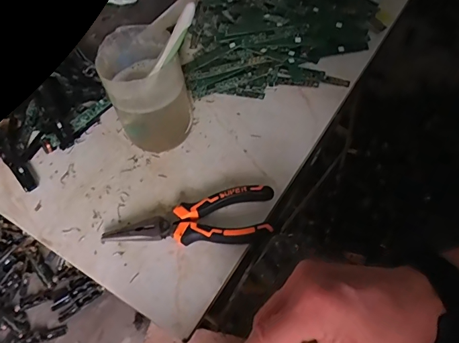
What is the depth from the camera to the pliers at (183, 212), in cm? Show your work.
Edges: (101, 239), (273, 228)
Real size across the view ≈ 15.7 cm
Apparent size = sqrt((273 - 101)^2 + (239 - 228)^2) = 172 px
Focal length ≈ 400 px
Distance from the camera = focal length * real size / apparent size = 400 * 15.7 / 172 = 36.5 cm
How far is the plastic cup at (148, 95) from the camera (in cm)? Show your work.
Edges: (122, 25), (172, 148)
Real size across the view ≈ 13.3 cm
Apparent size = sqrt((172 - 122)^2 + (148 - 25)^2) = 133 px
Distance from the camera = focal length * real size / apparent size = 400 * 13.3 / 133 = 40.0 cm
